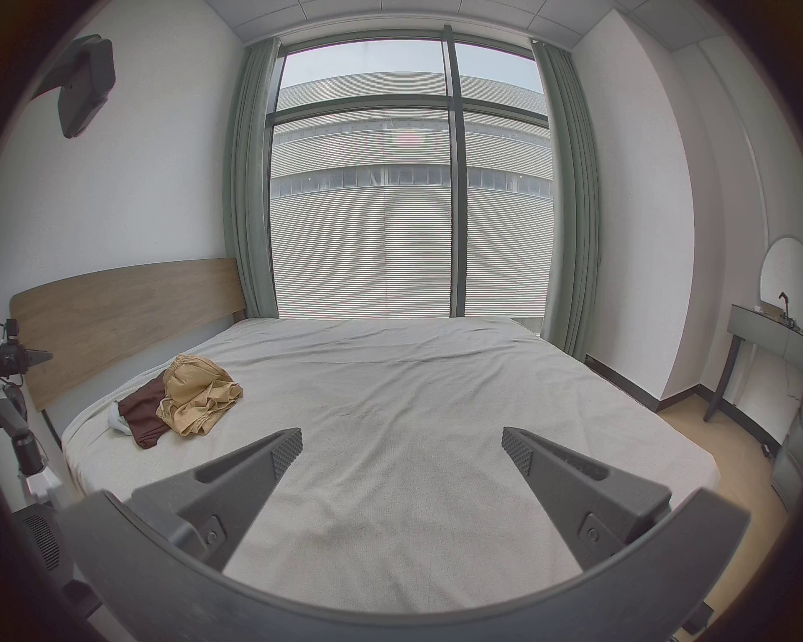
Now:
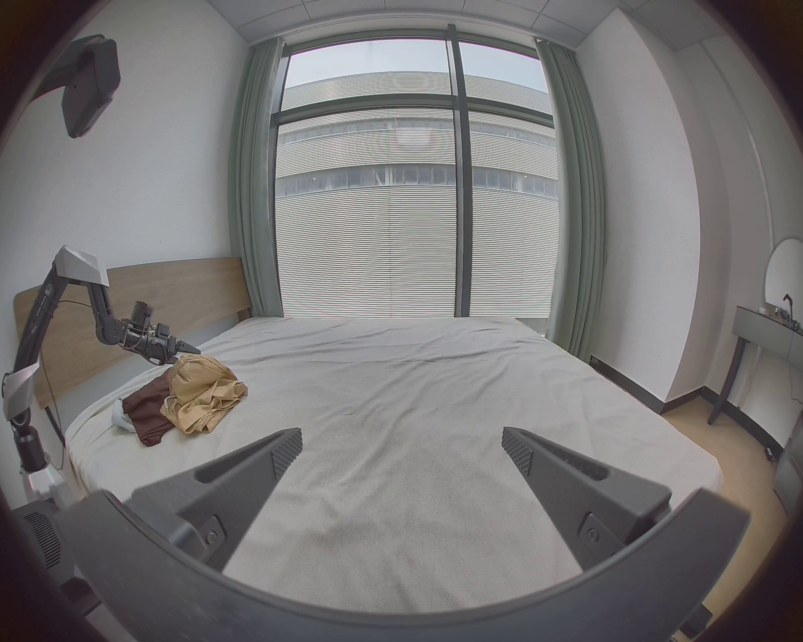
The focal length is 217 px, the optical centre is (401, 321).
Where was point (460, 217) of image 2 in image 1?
[455, 217]
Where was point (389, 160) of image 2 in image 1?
[385, 160]
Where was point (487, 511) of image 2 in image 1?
[484, 510]
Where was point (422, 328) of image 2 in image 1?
[417, 328]
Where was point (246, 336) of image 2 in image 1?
[242, 337]
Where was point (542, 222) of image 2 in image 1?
[537, 222]
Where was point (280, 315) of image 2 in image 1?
[275, 316]
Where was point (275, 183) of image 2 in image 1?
[270, 184]
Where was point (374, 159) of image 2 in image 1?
[370, 158]
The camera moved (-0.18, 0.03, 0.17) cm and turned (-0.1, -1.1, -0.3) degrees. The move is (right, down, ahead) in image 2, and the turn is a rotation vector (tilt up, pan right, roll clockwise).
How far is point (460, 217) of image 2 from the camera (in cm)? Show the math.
Same point in image 1: (455, 217)
Lens distortion: too large to triangulate
Depth: about 138.2 cm
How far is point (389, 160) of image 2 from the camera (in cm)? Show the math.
Same point in image 1: (385, 160)
Lens distortion: too large to triangulate
Depth: about 134.5 cm
